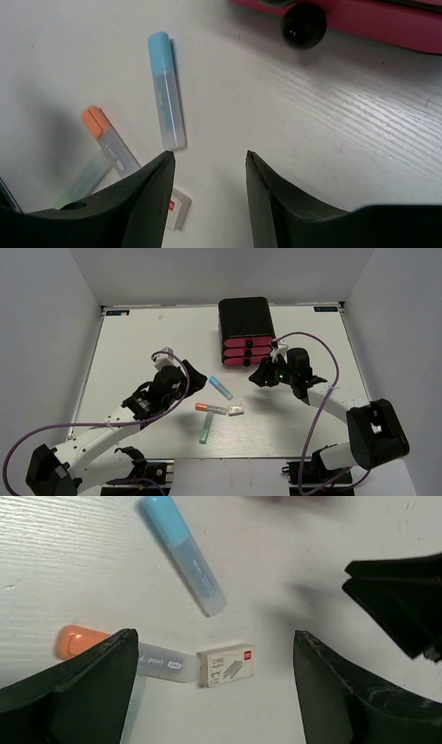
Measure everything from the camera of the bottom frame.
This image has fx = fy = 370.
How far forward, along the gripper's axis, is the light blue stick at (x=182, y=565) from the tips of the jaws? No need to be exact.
5 in
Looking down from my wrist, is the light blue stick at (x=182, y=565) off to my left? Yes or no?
yes
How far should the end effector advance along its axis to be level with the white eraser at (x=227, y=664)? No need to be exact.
3 in
